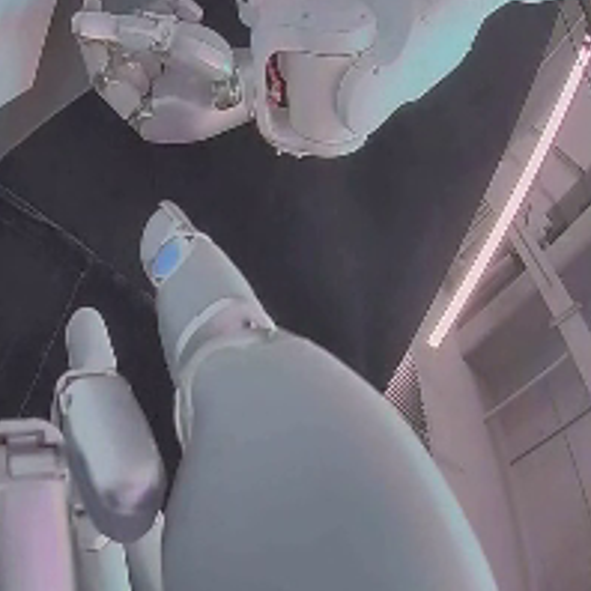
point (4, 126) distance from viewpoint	12.5 in
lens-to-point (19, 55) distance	11.0 in
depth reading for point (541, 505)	96.2 in
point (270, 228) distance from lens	45.6 in
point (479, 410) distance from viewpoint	111.5 in
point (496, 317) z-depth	120.9 in
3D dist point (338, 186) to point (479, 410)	88.3 in
